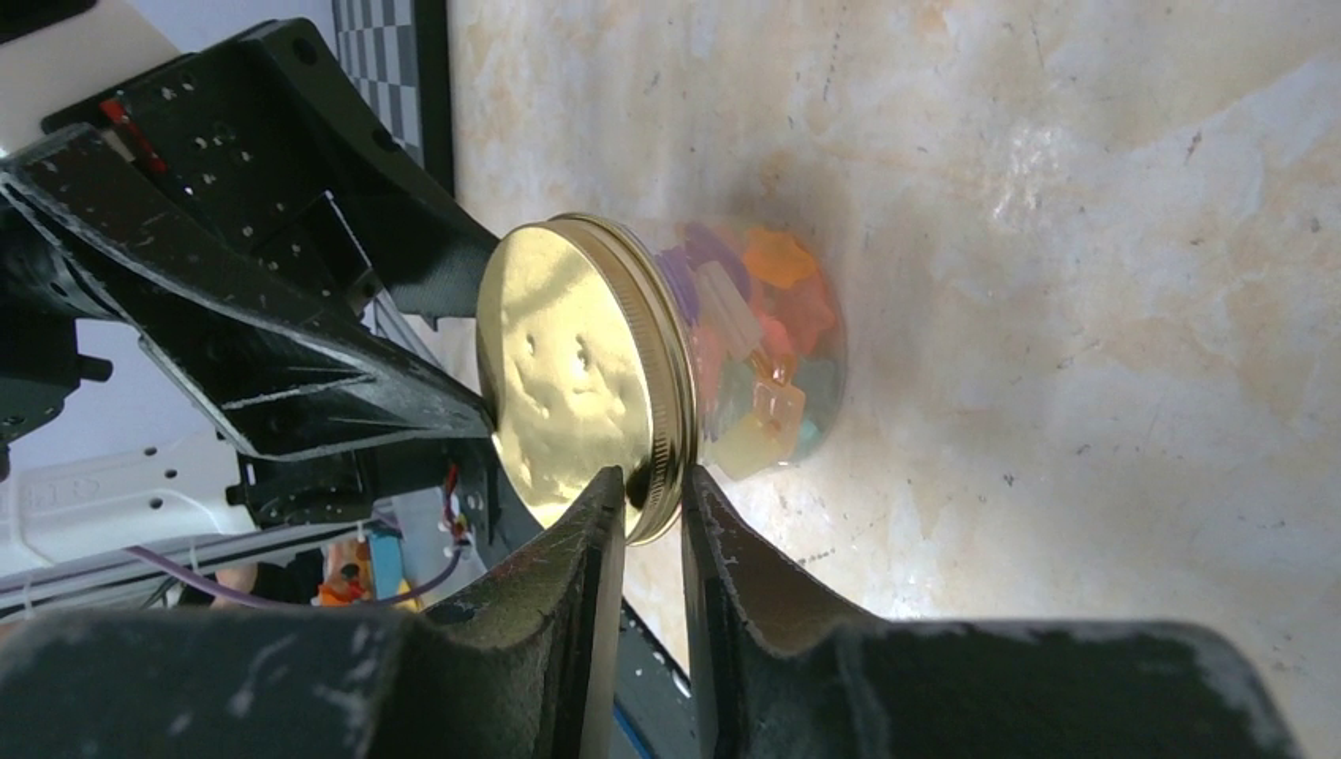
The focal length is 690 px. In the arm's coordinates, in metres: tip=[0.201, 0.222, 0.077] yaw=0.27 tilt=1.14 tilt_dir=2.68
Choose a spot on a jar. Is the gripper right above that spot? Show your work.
Jar: pixel (658, 331)
Where the gripper would land: (742, 459)
Offset right in the picture: about -0.004 m
Offset up in the picture: about 0.031 m
Picture right, in the arm's axes = (cos(yaw), sin(yaw)) = (cos(0.27), sin(0.27)) = (0.964, 0.267)
Picture up, in the arm's axes = (-sin(yaw), cos(yaw)) = (-0.267, 0.964)
Move = offset right * picture right + offset up * picture up = -0.004 * (0.964, 0.267) + 0.031 * (-0.267, 0.964) = (-0.012, 0.029) m
Target = tip + move = (0.201, 0.222) + (-0.012, 0.029) = (0.189, 0.251) m
Distance to move = sqrt((-0.012)^2 + 0.029^2) = 0.031 m
Lined up (within 0.02 m)? 0.031 >= 0.02, so no
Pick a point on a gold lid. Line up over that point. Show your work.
Gold lid: pixel (579, 347)
Where the gripper would land: (742, 459)
Offset right in the picture: about -0.023 m
Offset up in the picture: about 0.026 m
Picture right, in the arm's axes = (cos(yaw), sin(yaw)) = (cos(0.27), sin(0.27)) = (0.964, 0.267)
Picture up, in the arm's axes = (-sin(yaw), cos(yaw)) = (-0.267, 0.964)
Move = offset right * picture right + offset up * picture up = -0.023 * (0.964, 0.267) + 0.026 * (-0.267, 0.964) = (-0.029, 0.019) m
Target = tip + move = (0.201, 0.222) + (-0.029, 0.019) = (0.172, 0.241) m
Distance to move = sqrt((-0.029)^2 + 0.019^2) = 0.035 m
Lined up to begin with (within 0.02 m)? 0.035 >= 0.02, so no
